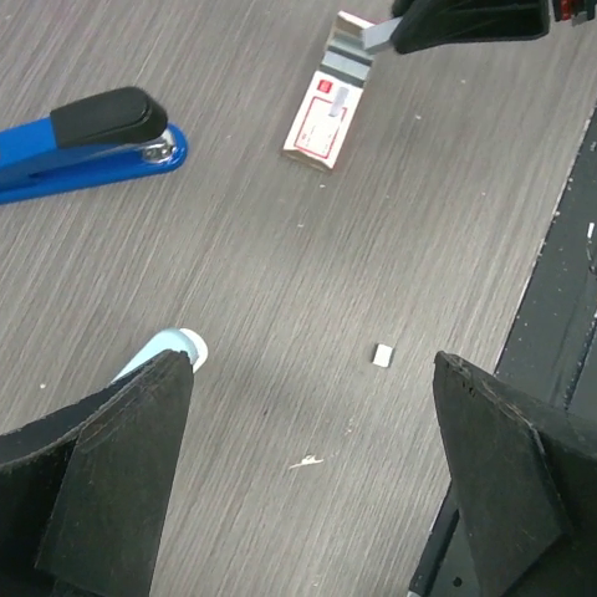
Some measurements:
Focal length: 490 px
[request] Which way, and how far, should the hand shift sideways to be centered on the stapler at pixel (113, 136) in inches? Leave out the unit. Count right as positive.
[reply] -5
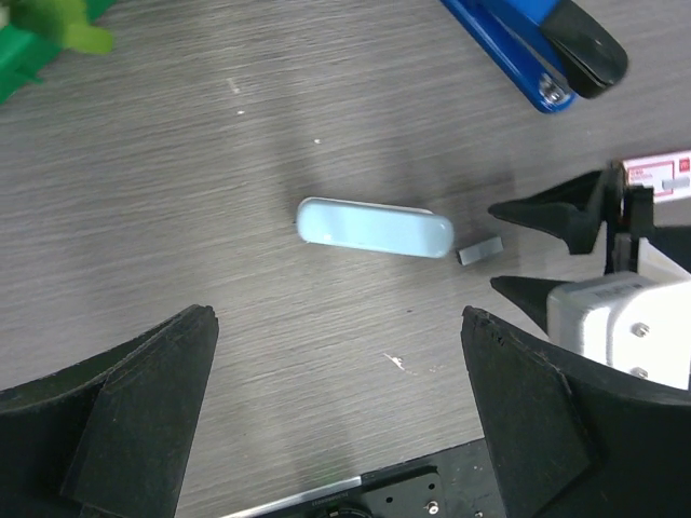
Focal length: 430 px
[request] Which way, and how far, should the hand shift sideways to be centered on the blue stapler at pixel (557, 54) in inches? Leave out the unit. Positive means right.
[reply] 5
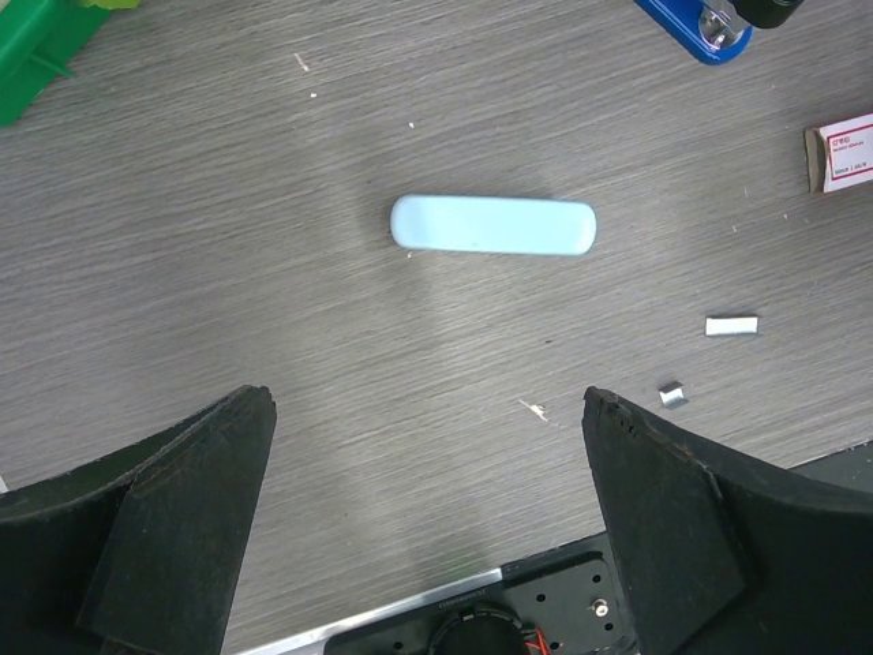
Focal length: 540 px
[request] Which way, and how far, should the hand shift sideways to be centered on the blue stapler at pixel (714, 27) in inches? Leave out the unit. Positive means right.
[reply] 6
